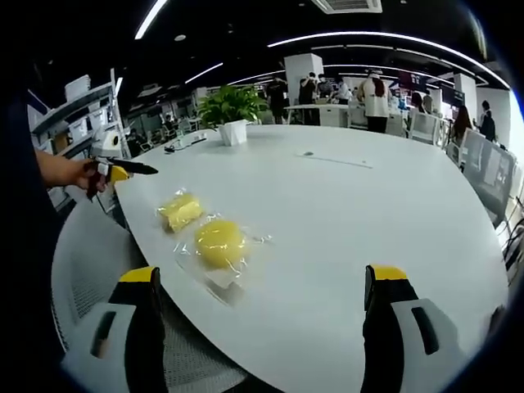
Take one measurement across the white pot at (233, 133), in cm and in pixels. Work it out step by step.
Physical size: about 13.5 cm
Opposite edges: (221, 136), (246, 131)
Apparent size = sqrt((246 - 221)^2 + (136 - 131)^2) = 25 px
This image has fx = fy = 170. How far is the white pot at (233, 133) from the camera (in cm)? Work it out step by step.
Distance = focal length * physical size / apparent size = 170 * 13.5 / 25 = 91.8 cm
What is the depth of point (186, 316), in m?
0.174
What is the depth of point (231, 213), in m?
0.370
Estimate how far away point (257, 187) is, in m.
0.450
